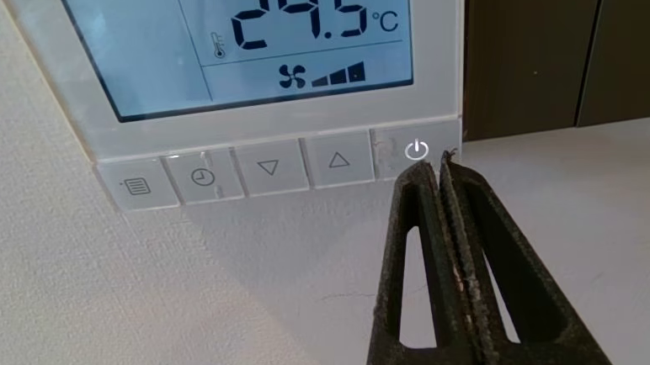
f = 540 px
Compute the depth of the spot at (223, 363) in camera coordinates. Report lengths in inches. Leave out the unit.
8.0
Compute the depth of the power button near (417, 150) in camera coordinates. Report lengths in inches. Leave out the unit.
4.9
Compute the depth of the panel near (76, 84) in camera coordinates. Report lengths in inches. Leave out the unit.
4.6
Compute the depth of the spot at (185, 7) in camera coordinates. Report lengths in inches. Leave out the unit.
4.2
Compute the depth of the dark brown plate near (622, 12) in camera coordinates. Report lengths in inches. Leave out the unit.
4.5
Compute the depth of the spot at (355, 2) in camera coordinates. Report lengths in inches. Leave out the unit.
4.2
